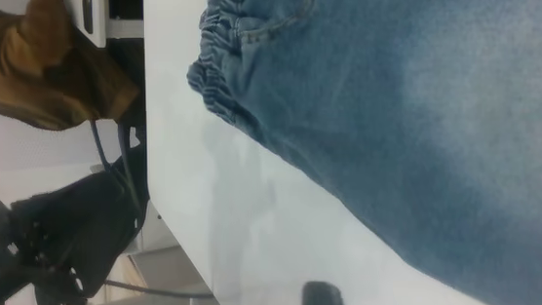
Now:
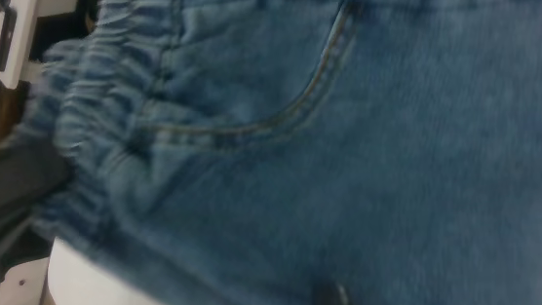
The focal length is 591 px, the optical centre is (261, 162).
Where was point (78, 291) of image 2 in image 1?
[172, 200]
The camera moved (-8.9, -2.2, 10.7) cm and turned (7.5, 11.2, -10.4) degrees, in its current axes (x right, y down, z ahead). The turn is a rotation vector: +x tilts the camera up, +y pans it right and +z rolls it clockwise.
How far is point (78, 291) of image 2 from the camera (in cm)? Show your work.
Same point in image 1: (172, 200)
Lens distortion: small
With the camera's turn undone = (172, 200) rotated by (-7.5, -11.2, 10.4) degrees = (33, 254)
Disparity in x = 33 - 78 = -45 px
Pixels from centre = 33 - 261 = -228 px
Depth = (focal length * move right - pixels from centre * move ahead) / disparity = (591 * (-8.9) - (-228) * 10.7) / (-45) = (-5259.9 - (-2439.6)) / (-45) = -2820.3 / (-45) = 62.7 cm
